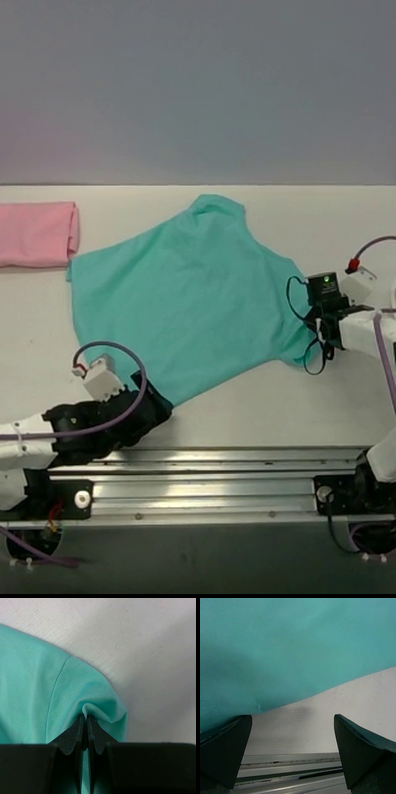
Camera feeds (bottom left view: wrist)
depth reading for the green t-shirt at <9, 679> (cm) = 16.7
camera-to-spot at pixel <188, 748> distance (cm) = 3.4
Euclidean distance the spot at pixel <189, 720> to the spot at pixel <33, 690> (cm) = 15.1
camera depth of the spot at pixel <189, 720> (cm) = 14.6
the spot at pixel <188, 748> distance from the green t-shirt at <9, 679> (cm) = 17.8
the spot at pixel <142, 740> depth beyond the spot at pixel <77, 734> (cm) = 5.9
the spot at pixel <48, 734> range from camera (cm) = 16.2
the spot at pixel <33, 690> z distance from camera (cm) = 16.2
